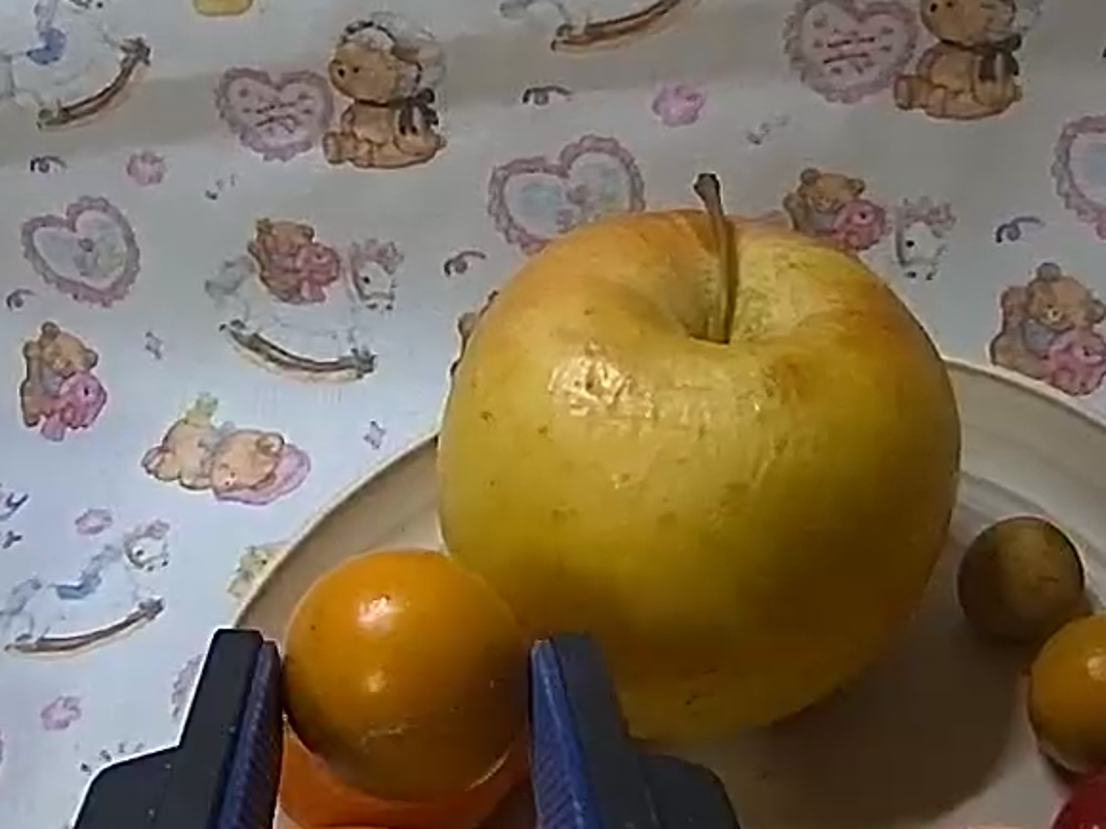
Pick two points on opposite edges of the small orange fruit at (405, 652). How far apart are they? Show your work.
Physical size ≈ 2.7 cm
Opposite edges: (405, 549), (405, 803)
Size in the image = 803 - 549 = 254 px
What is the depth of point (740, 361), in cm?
16.6
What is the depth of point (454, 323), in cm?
29.2
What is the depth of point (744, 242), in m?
0.192
